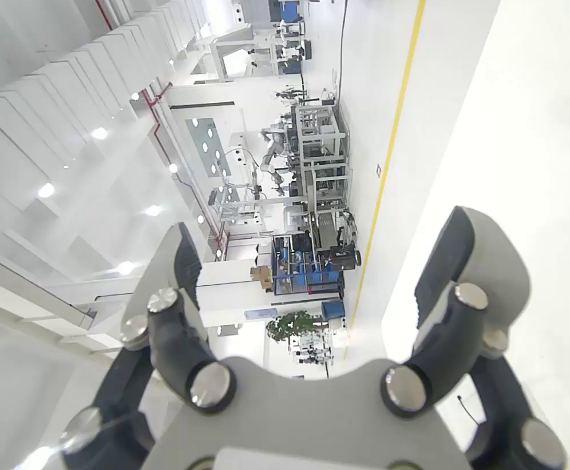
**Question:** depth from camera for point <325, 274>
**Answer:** Point <325, 274> has a depth from the camera of 5.570 m.

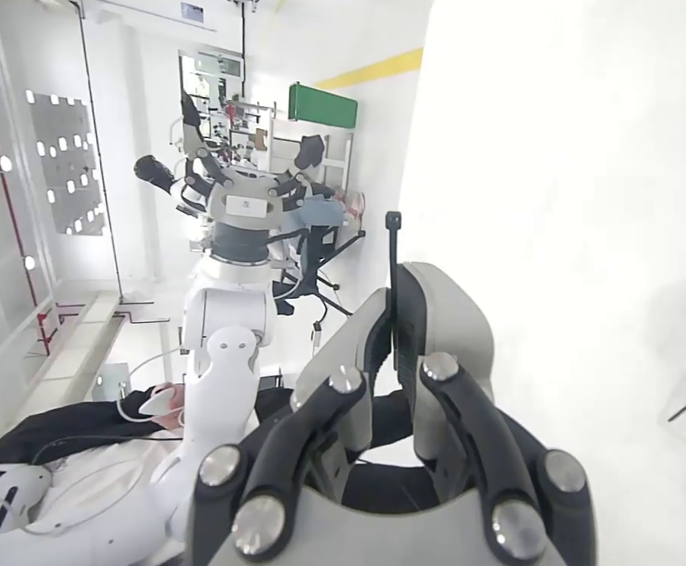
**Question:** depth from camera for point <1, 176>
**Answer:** Point <1, 176> has a depth from the camera of 5.553 m.

